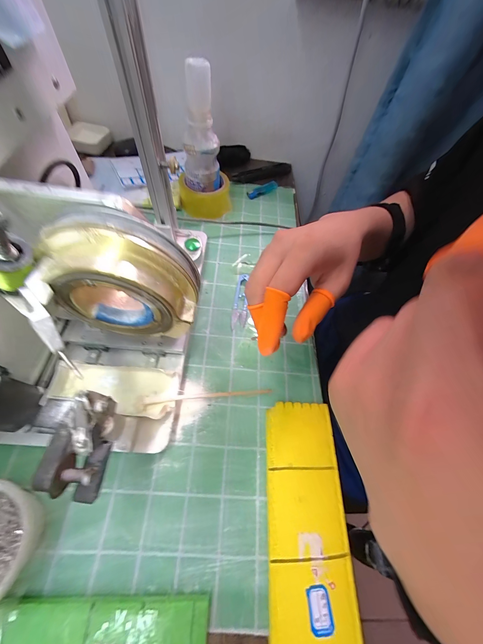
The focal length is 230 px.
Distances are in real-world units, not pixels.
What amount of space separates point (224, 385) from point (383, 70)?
25.94 inches

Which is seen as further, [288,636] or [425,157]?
[425,157]

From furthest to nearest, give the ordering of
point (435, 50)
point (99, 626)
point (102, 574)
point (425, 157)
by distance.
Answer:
point (425, 157) > point (435, 50) > point (102, 574) > point (99, 626)

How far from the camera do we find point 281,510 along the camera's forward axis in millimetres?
238

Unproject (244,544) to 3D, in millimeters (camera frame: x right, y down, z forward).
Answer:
(3, 226, 232)

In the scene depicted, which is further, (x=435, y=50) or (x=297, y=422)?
(x=435, y=50)

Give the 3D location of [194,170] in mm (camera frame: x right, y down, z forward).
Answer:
(-82, -262, 396)

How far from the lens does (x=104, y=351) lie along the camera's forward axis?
28.9 cm

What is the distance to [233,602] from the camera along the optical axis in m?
0.21

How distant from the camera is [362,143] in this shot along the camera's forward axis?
0.49 m

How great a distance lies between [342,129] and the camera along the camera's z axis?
505 mm

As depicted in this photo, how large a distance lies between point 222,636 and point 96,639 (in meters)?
0.10

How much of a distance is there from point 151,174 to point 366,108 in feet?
1.65

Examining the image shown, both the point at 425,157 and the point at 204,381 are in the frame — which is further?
the point at 425,157

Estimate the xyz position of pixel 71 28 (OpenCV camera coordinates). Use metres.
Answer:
(-0.230, -0.398, 0.310)

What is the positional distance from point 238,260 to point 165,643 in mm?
441

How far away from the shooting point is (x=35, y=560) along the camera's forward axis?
0.692ft

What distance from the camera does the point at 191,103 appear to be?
1.280 feet

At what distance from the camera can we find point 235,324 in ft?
1.16

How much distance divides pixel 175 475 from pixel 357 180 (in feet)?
2.22

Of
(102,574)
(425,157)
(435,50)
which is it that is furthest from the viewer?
(425,157)

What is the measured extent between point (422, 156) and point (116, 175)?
0.63m

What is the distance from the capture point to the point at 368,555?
0.28 metres
